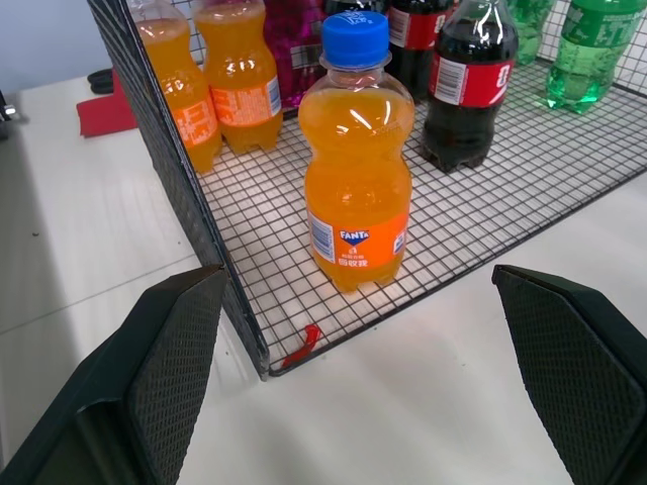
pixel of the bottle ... (356, 172)
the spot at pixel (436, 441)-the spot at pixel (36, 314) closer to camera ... The spot at pixel (436, 441)
